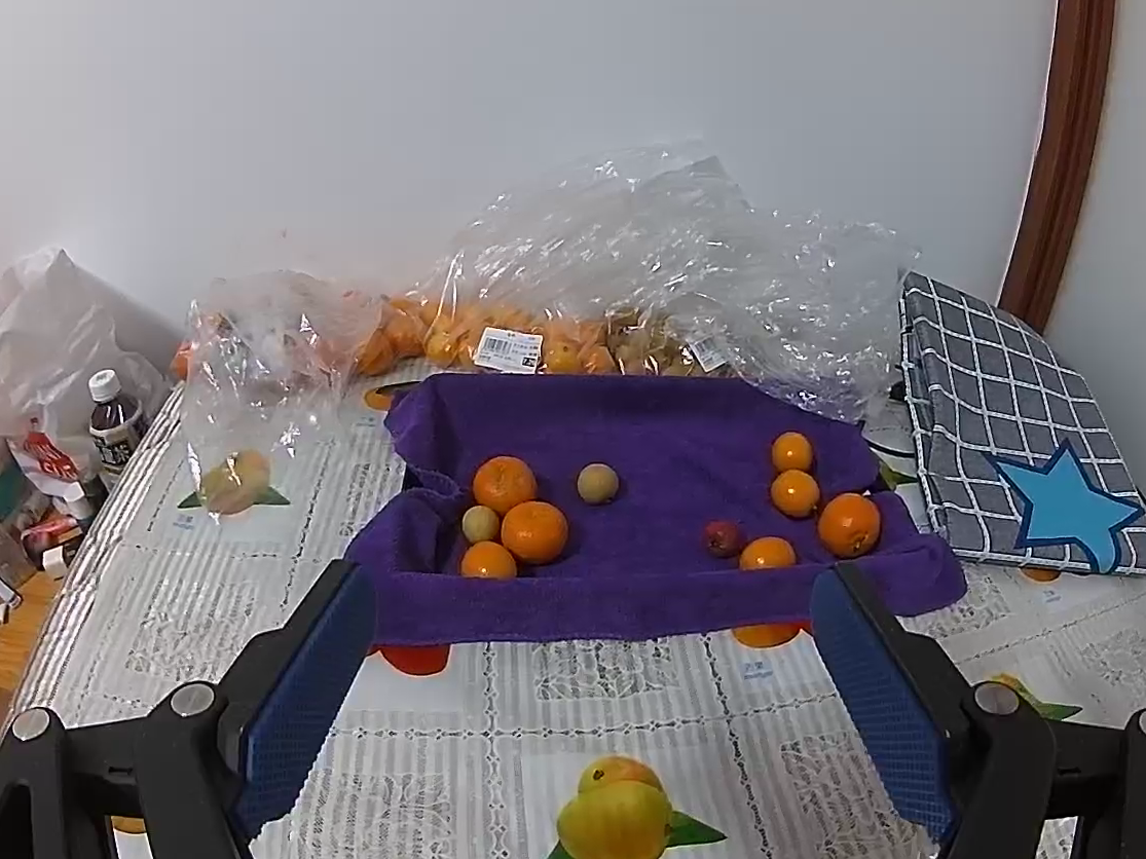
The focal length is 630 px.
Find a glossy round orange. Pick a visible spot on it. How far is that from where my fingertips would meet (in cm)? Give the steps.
Where the fingertips would meet: at (592, 562), depth ≈ 13.1 cm
Glossy round orange: at (532, 531), depth ≈ 36.8 cm
Forward = object depth − fingertip depth = 36.8 − 13.1 = 23.7 cm
Right of the fingertips ≈ -3.6 cm
Down from the fingertips ≈ 4.5 cm
Distance = √(forward² + right² + down²) = √(23.7² + (-3.6)² + 4.5²) = 24.4 cm
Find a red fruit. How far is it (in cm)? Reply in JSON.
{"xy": [721, 536], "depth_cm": 38.3}
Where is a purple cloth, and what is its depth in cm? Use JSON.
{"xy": [687, 444], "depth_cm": 48.5}
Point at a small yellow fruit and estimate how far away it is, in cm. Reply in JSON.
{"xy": [595, 485], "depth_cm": 41.7}
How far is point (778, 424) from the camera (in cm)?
49.9
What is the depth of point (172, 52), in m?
0.456
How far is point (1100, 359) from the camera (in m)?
0.580
